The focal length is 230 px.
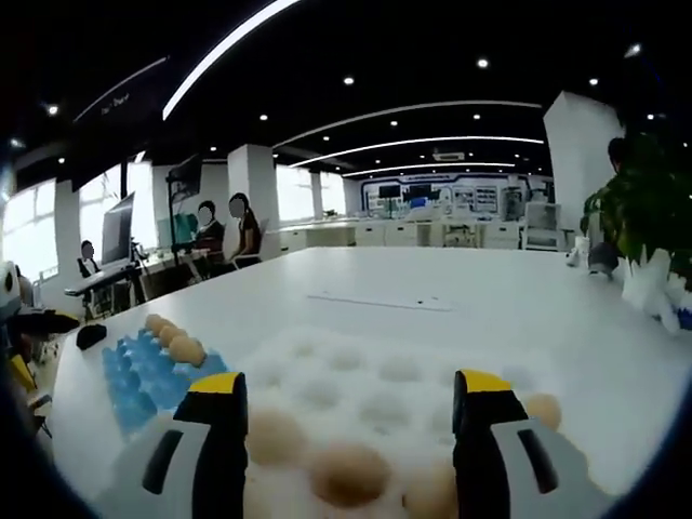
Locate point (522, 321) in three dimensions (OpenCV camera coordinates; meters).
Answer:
(0.260, 0.080, 0.264)

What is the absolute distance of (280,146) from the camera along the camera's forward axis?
14.232 ft

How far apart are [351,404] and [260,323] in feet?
0.840

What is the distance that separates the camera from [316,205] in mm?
5837

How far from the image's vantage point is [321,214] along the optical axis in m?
5.806

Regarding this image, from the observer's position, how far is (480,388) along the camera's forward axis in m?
0.079

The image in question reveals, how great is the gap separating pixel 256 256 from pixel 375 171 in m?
4.811

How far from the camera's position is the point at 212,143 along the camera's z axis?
10.880ft

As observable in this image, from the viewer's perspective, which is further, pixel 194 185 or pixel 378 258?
pixel 194 185

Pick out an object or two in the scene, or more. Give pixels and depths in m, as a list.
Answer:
- white tray [400,373]: 0.178 m

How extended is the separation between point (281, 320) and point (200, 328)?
15.7 centimetres

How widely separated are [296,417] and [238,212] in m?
2.363

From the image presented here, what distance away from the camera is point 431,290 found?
0.439m

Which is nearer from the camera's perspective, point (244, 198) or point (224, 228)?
point (244, 198)

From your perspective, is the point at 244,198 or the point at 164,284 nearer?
the point at 164,284

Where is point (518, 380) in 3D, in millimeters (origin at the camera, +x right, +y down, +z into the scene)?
(141, 93, 135)

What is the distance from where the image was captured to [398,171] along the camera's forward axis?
5.798 meters

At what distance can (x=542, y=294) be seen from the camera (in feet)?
1.092
